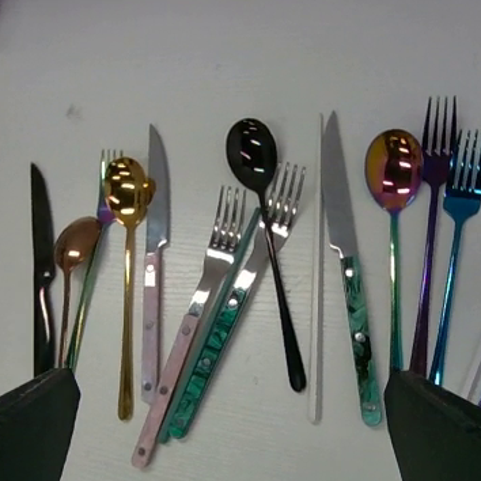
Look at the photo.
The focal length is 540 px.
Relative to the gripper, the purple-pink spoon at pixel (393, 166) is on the right.
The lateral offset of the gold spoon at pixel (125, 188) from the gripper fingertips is eight centimetres left.
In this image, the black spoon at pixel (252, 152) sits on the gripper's right.
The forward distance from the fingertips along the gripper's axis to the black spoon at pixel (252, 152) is twenty-seven centimetres.
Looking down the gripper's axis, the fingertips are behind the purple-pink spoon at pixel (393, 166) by twenty-three centimetres.
